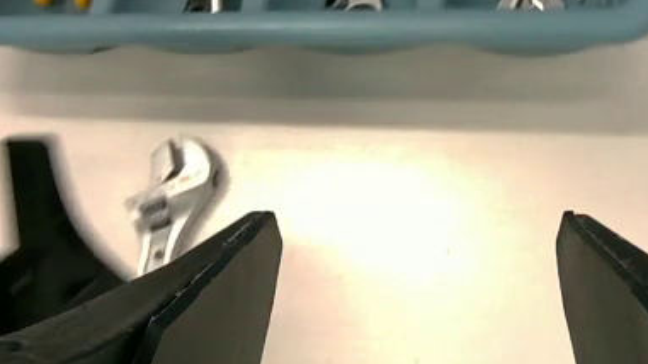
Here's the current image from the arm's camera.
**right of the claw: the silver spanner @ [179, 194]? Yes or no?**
No

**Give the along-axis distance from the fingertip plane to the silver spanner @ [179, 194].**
181 mm

